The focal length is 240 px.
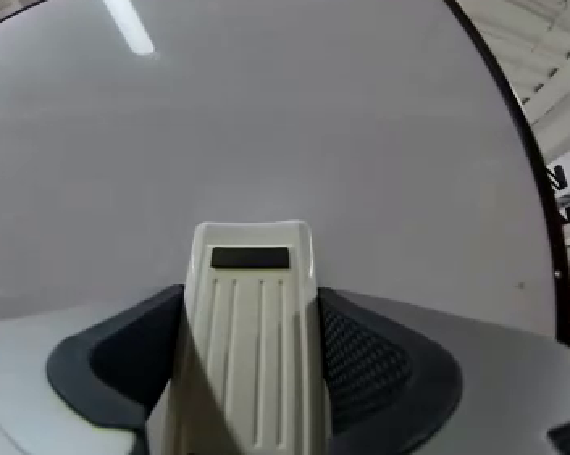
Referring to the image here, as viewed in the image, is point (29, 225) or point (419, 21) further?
point (419, 21)

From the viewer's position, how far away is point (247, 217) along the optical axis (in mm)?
143

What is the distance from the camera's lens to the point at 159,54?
0.167 metres

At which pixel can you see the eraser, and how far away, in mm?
(247, 357), 94 mm

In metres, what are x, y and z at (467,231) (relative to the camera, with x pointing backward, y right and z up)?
(-0.146, 0.118, -0.009)

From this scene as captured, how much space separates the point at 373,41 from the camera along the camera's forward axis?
0.178 m

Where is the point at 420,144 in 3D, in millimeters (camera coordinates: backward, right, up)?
(-158, 98, 54)

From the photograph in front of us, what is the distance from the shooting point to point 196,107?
15.7 cm

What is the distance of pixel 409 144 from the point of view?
0.157m

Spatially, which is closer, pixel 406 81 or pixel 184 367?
pixel 184 367

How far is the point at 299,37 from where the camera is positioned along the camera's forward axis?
6.92 inches

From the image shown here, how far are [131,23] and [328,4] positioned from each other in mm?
231

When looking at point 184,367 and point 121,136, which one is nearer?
point 184,367

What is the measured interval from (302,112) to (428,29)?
0.620 feet

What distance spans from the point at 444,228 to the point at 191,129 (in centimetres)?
18.2

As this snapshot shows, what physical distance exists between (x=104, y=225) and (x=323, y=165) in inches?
5.89

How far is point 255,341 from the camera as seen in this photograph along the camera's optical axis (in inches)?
3.79

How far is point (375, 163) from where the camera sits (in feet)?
0.503
